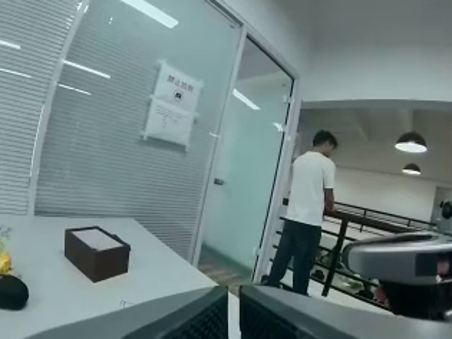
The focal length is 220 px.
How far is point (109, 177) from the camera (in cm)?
110.6
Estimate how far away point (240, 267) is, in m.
2.46
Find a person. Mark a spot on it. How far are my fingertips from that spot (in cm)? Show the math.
Where the fingertips would meet: at (251, 282), depth ≈ 11.0 cm
Person: at (309, 206), depth ≈ 193.0 cm
Forward = object depth − fingertip depth = 193.0 − 11.0 = 182.0 cm
Right of the fingertips ≈ 66.3 cm
Down from the fingertips ≈ 16.5 cm
Distance = √(forward² + right² + down²) = √(182.0² + 66.3² + 16.5²) = 194.4 cm
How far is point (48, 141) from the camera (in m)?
0.84
